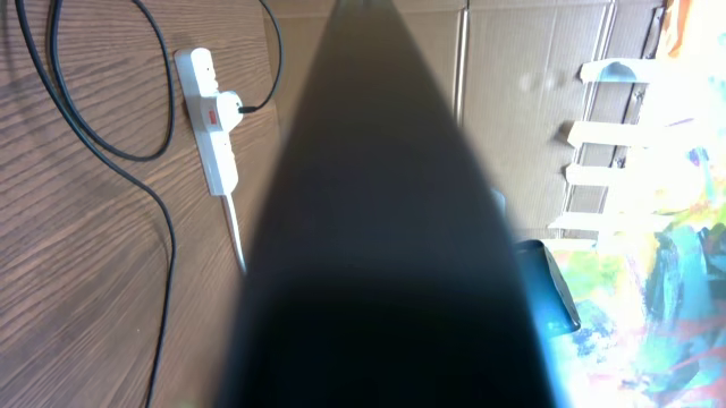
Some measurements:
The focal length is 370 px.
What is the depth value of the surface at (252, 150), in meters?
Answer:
Maybe 0.74 m.
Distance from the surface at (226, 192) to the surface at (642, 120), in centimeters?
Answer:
About 95 cm, straight-line.
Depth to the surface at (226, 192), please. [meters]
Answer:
Close to 0.56 m.
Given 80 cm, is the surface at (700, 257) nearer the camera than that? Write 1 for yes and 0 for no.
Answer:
0
